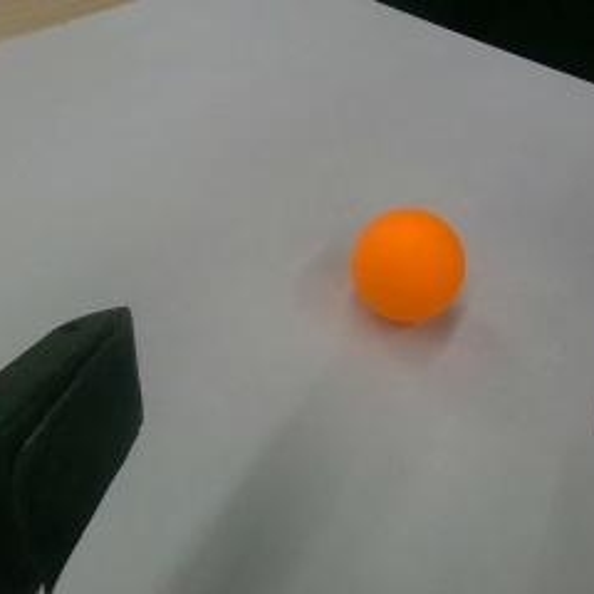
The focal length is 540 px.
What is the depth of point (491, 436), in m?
0.172
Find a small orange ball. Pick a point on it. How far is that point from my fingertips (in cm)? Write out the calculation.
Where the fingertips would meet: pixel (365, 332), depth ~ 11.4 cm
Small orange ball: pixel (407, 266), depth ~ 17.4 cm
Ahead = object depth - fingertip depth = 17.4 - 11.4 = 6.0 cm
Right of the fingertips ~ 1.9 cm
Down from the fingertips ~ -1.8 cm
Straight-line distance = sqrt(ahead**2 + right**2 + down**2) = sqrt(6.0**2 + 1.9**2 + (-1.8)**2) = 6.5 cm
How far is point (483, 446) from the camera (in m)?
0.170
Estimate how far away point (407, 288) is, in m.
0.177
